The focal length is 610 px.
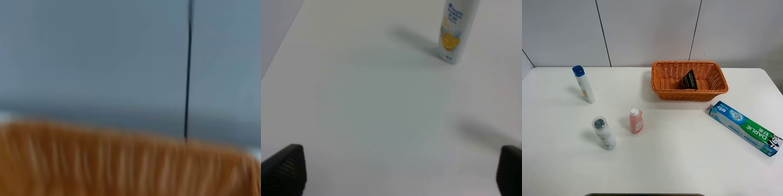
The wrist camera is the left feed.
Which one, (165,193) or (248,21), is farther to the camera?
(165,193)

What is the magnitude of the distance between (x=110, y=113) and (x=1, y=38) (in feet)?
0.515

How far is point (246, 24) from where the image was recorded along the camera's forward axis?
605 mm

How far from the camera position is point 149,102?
731 millimetres

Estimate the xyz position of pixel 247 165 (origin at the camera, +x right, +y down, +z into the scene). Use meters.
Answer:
(0.118, 0.069, 0.607)

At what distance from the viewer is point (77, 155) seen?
0.653m

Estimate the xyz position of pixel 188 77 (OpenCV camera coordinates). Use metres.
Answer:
(0.065, -0.023, 0.682)

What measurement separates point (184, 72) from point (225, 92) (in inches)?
2.14

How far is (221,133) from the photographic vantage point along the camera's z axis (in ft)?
2.455

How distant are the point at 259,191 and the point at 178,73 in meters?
0.171

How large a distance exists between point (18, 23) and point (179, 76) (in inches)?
7.14

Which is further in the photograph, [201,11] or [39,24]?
[39,24]

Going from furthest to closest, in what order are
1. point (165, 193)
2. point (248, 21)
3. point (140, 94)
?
1. point (140, 94)
2. point (165, 193)
3. point (248, 21)

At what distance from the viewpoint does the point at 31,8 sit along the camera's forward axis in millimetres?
651

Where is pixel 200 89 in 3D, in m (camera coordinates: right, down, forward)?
(0.080, -0.010, 0.693)

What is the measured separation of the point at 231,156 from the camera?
2.004 ft

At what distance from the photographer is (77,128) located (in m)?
0.643

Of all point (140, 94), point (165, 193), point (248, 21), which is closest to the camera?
point (248, 21)

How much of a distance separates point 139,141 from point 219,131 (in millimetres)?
155

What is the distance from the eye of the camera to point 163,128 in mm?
763

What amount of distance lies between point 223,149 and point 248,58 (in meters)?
0.103

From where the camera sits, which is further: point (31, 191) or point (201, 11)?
point (31, 191)

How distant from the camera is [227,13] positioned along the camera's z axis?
0.599 meters
